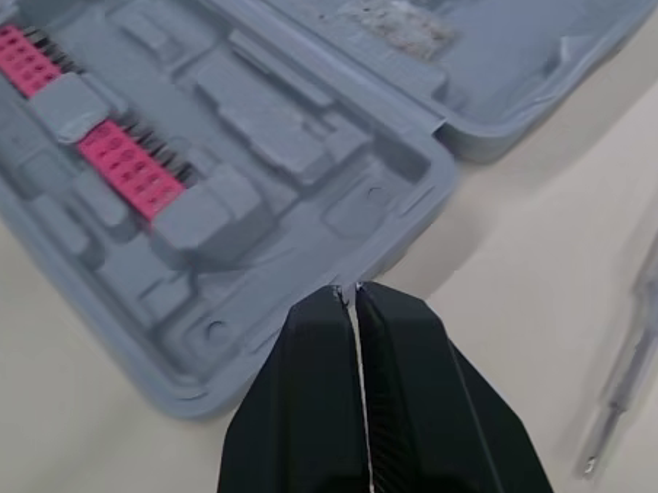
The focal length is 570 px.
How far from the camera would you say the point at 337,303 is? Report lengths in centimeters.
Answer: Close to 8.7 cm.
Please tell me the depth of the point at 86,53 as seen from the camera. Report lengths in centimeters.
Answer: The depth is 24.3 cm.
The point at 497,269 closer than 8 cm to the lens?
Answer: No.
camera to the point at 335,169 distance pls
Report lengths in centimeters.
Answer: I'd say 19.8 cm.
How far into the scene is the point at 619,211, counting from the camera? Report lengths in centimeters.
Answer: Estimated at 20.3 cm.
